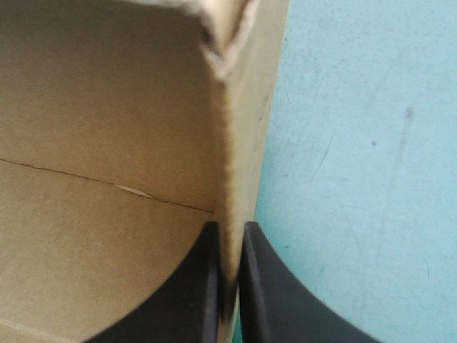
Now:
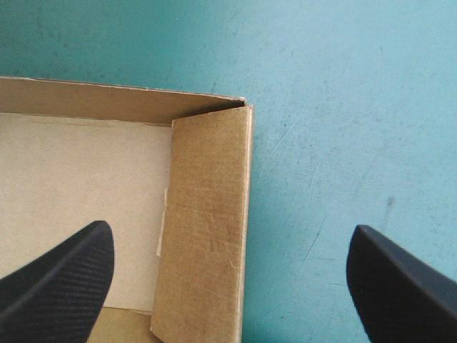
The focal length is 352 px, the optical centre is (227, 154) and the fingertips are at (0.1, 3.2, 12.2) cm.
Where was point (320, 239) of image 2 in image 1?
[329, 158]
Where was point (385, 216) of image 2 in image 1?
[405, 130]
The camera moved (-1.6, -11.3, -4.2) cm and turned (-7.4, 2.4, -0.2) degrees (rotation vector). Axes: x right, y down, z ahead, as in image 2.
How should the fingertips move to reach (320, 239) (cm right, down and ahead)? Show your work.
Match in image 1: (329, 158)
Lens distortion: small
Without the rotation = (329, 158) rotated by (7.4, -2.4, 0.2) degrees = (314, 113)
Shift in y = 113 - 239 = -126 px
Pixels from centre = 113 - 154 = -41 px
Depth = (focal length * move down - pixels from centre * move ahead) / shift = (352 * (-11.3) - (-41) * (-4.2)) / (-126) = (-3977.6 - 172.2) / (-126) = -4149.8 / (-126) = 32.9 cm
Right of the camera = (x - centre x) * depth / focal length = (320 - 227) * 32.9 / 352 = 8.7 cm
Down from the camera = (y - centre y) * depth / focal length = (239 - 154) * 32.9 / 352 = 7.9 cm
From the fingertips = (right, down, depth) - fingertips = (8.7, 7.9, 32.9) - (0.1, 3.2, 12.2) = (8.6, 4.7, 20.7) cm
Between the fingers? no
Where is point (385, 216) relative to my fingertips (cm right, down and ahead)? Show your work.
Match in image 1: (405, 130)
Lens distortion: small
Without the rotation = (405, 130) rotated by (7.4, -2.4, 0.2) degrees = (390, 85)
Shift in y = 85 - 216 = -131 px
Pixels from centre = 85 - 154 = -69 px
Depth = (focal length * move down - pixels from centre * move ahead) / shift = (352 * (-11.3) - (-69) * (-4.2)) / (-131) = (-3977.6 - 289.8) / (-131) = -4267.4 / (-131) = 32.6 cm
Right of the camera = (x - centre x) * depth / focal length = (385 - 227) * 32.6 / 352 = 14.6 cm
Down from the camera = (y - centre y) * depth / focal length = (216 - 154) * 32.6 / 352 = 5.7 cm
From the fingertips = (right, down, depth) - fingertips = (14.6, 5.7, 32.6) - (0.1, 3.2, 12.2) = (14.5, 2.5, 20.4) cm
Between the fingers? no
